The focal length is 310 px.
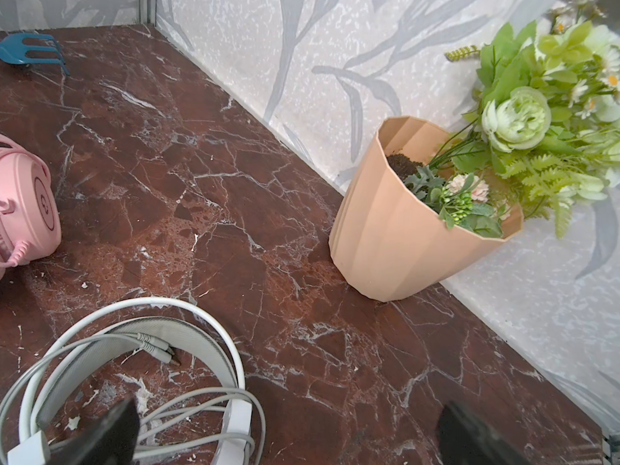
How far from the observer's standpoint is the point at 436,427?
0.39 metres

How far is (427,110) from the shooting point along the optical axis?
0.49 meters

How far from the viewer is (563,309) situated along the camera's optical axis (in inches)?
19.83

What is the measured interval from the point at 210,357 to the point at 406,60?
1.541 ft

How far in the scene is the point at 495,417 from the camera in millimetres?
435

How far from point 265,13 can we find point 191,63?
0.20m

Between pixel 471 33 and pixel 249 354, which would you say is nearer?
pixel 249 354

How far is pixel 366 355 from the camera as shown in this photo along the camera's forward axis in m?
0.41

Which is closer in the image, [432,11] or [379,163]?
[379,163]

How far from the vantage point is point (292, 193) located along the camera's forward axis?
0.54m

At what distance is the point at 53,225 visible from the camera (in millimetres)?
301

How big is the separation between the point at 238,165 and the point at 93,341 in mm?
344

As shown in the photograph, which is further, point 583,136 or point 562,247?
point 562,247

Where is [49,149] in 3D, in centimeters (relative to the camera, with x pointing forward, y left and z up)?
(39.1, 35.8, 10.6)

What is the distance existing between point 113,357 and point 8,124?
1.158 feet

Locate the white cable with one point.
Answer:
(71, 348)

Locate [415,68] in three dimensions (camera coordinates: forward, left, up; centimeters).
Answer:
(47.7, -15.4, 22.9)

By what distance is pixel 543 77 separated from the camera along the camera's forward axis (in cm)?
30.3
